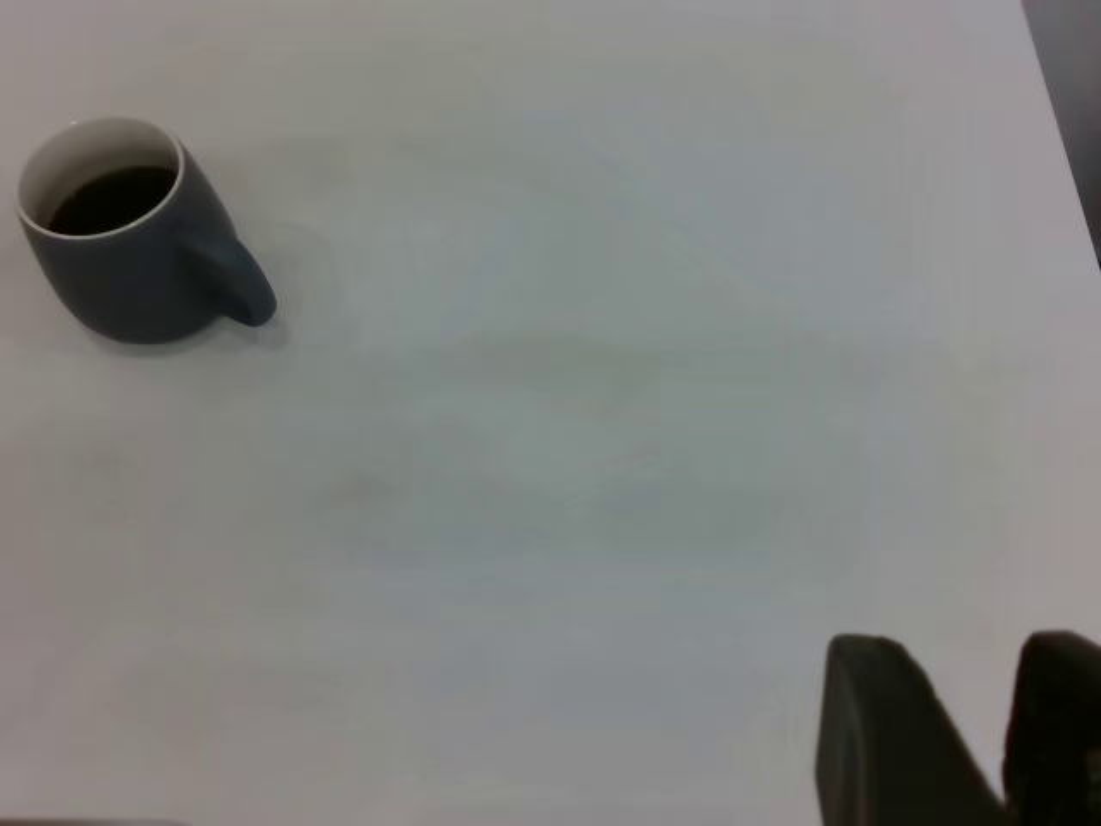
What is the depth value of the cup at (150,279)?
52.2cm.

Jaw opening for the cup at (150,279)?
9.6cm.

